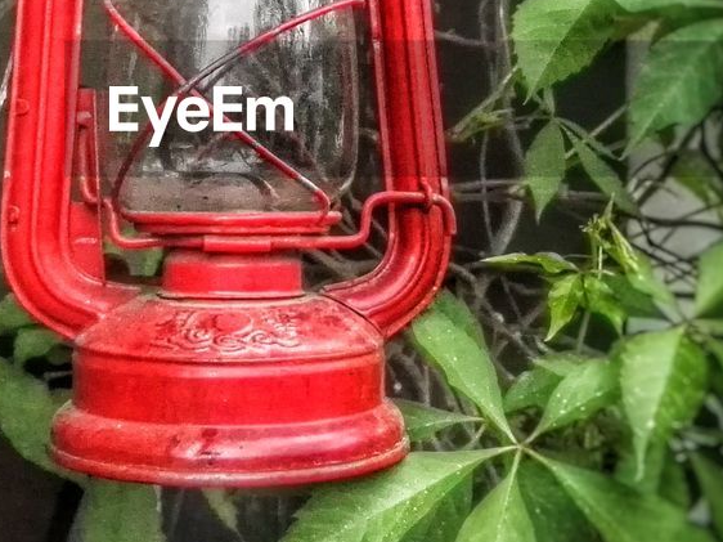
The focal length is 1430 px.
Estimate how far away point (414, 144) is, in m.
0.423
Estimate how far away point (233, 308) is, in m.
0.391
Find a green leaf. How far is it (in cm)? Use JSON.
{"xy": [364, 518], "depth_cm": 40.8}
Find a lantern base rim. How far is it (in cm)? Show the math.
Pixel: (228, 451)
Edges: (53, 451), (405, 451)
Size in pixels = 405 - 53 = 352 px
True size: about 9.2 cm
Depth = focal length * true size / size in pixels = 1430 * 9.2 / 352 = 37.4 cm
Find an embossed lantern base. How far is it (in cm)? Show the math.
Pixel: (230, 383)
Edges: (76, 385), (382, 379)
Size in pixels = sqrt((382 - 76)^2 + (385 - 379)^2) = 306 px
True size: about 8.1 cm
Depth = focal length * true size / size in pixels = 1430 * 8.1 / 306 = 37.9 cm
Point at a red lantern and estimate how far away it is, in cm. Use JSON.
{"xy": [206, 77], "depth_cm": 41.1}
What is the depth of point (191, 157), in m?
0.423
